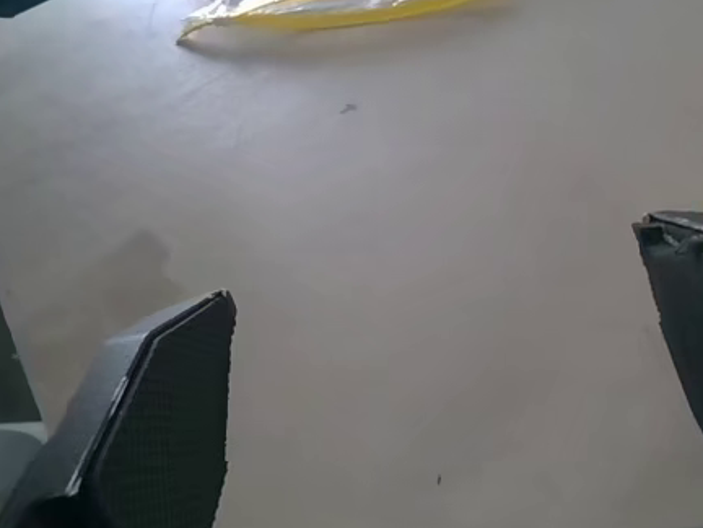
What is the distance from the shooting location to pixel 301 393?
0.204 meters

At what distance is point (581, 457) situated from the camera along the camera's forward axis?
163 millimetres

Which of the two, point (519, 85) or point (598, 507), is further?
point (519, 85)

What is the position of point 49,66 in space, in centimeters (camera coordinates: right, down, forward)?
(-21.9, -14.4, 46.2)

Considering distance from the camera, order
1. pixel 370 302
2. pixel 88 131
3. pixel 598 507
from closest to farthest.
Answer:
pixel 598 507 → pixel 370 302 → pixel 88 131

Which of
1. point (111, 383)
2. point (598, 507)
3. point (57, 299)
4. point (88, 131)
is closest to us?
point (111, 383)

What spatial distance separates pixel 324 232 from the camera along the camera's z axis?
253 mm

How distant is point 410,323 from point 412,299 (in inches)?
0.40

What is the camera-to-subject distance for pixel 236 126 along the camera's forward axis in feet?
1.084

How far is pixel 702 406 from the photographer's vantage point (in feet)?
0.263

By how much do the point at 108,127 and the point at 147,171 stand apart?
0.067m

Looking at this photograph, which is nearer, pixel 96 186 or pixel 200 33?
pixel 96 186

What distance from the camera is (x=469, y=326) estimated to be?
20.1cm

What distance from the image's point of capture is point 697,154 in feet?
0.708

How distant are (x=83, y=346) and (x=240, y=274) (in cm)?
6.9

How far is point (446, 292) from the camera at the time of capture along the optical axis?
213mm

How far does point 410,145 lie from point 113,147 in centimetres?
18.0

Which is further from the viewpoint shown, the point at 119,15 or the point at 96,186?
the point at 119,15

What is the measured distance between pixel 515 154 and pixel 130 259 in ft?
0.559

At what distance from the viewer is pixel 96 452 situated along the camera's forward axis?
0.065 m

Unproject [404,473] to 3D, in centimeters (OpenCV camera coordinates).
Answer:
(1.5, 5.6, 17.6)

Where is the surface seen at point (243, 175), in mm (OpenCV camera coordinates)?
(-50, -42, 299)

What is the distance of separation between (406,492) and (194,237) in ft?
0.505
